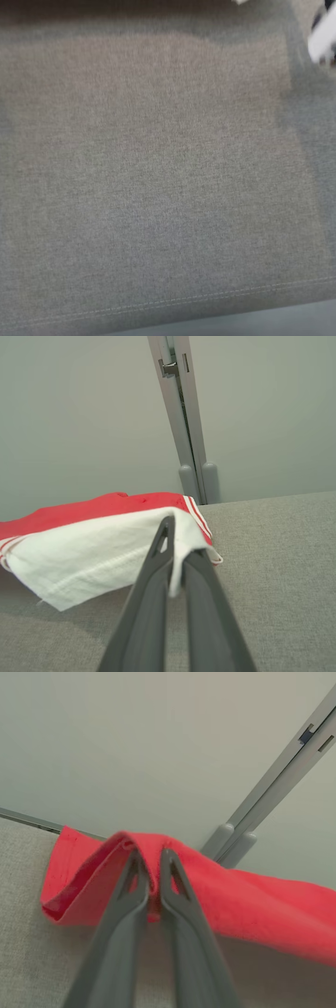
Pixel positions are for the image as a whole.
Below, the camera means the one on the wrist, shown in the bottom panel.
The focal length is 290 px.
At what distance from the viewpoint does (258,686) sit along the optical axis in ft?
1.584

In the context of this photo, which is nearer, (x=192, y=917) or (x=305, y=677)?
(x=192, y=917)

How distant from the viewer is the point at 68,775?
58.0cm

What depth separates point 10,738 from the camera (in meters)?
0.521

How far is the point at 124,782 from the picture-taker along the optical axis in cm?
59.8

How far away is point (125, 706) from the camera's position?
0.493 meters

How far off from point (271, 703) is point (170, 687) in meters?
0.175

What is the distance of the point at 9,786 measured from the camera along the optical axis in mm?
593

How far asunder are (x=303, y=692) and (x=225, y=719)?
133 millimetres

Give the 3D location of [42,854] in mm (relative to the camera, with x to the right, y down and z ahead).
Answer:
(-117, 13, 259)

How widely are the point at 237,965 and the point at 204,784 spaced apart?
40.9cm

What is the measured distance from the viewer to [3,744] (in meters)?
0.528

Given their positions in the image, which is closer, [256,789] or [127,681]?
[127,681]

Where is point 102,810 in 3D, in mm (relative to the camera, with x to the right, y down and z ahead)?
(-150, -67, 646)

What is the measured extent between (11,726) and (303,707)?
20.57 inches

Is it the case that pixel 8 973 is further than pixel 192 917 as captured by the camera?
Yes

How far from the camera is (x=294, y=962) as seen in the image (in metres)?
0.313
